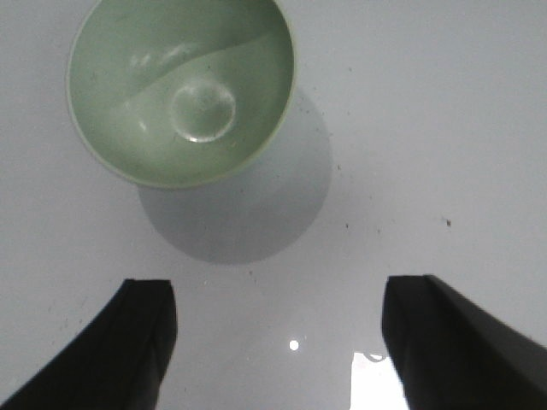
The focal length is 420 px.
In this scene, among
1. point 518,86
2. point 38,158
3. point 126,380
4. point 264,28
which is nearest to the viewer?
point 126,380

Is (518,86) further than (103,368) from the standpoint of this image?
Yes

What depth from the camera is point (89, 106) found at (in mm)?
265

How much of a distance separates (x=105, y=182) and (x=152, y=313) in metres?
0.233

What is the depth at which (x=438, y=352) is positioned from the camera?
88 millimetres

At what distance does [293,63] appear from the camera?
0.799 ft

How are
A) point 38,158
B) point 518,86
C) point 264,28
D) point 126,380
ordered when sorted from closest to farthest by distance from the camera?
point 126,380, point 264,28, point 518,86, point 38,158

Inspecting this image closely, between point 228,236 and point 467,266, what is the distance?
0.518 ft

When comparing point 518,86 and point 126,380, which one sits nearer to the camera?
point 126,380

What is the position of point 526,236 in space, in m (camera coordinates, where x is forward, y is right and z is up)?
(0.274, 0.165, -0.026)

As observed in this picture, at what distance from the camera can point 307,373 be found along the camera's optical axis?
0.896 ft

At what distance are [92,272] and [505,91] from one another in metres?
0.311

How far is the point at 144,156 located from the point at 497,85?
24.4 centimetres

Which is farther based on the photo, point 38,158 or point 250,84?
point 38,158

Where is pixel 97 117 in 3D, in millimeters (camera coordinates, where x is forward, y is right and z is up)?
(267, -109, 49)

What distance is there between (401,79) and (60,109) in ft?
0.824

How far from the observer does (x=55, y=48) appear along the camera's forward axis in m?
0.327

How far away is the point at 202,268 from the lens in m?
0.289

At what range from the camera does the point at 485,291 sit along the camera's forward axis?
270 millimetres

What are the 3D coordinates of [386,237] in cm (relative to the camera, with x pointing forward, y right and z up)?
(28.2, 7.8, -2.9)

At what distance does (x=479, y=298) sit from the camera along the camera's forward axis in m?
0.270

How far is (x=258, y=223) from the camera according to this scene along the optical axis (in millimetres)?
291

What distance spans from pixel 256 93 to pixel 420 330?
0.223 m
